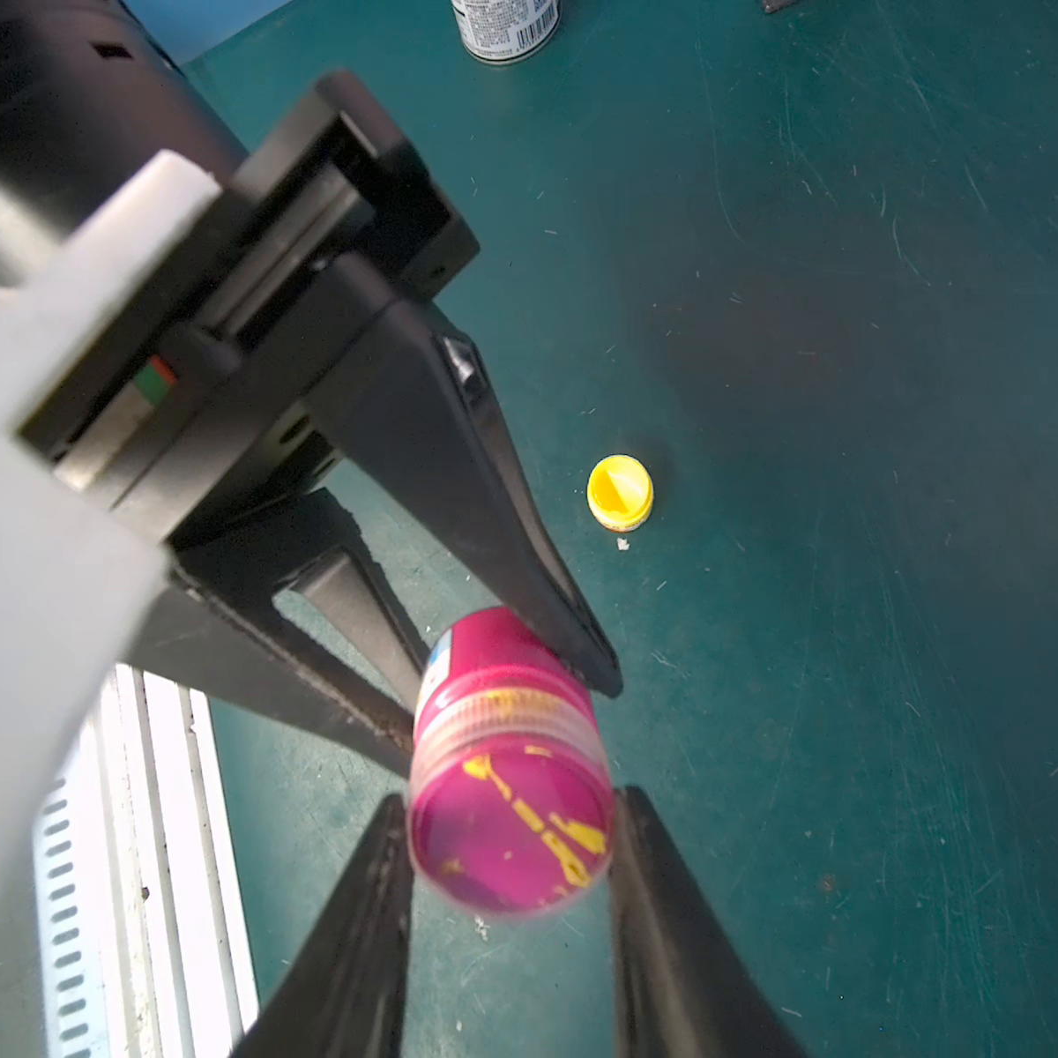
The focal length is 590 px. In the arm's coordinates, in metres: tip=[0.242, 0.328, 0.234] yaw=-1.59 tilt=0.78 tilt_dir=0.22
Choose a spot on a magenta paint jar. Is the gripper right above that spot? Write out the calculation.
Magenta paint jar: pixel (512, 795)
Going straight down, the gripper lands at: (503, 833)
Gap right in the image ≈ 0.003 m
Gap up in the image ≈ 0.007 m
Image right, in the arm's axes = (cos(yaw), sin(yaw)) = (cos(-1.59), sin(-1.59)) = (-0.019, -1.000)
Image up, in the arm's axes = (-sin(yaw), cos(yaw)) = (1.000, -0.019)
Move = gap right · image right + gap up · image up = 0.003 · (-0.019, -1.000) + 0.007 · (1.000, -0.019) = (0.007, -0.003) m
Target = tip + move = (0.242, 0.328) + (0.007, -0.003) = (0.249, 0.325) m
Length of the move = √(0.007² + (-0.003)²) = 0.008 m
Lined up (within 0.02 m)? 0.008 < 0.02, so yes
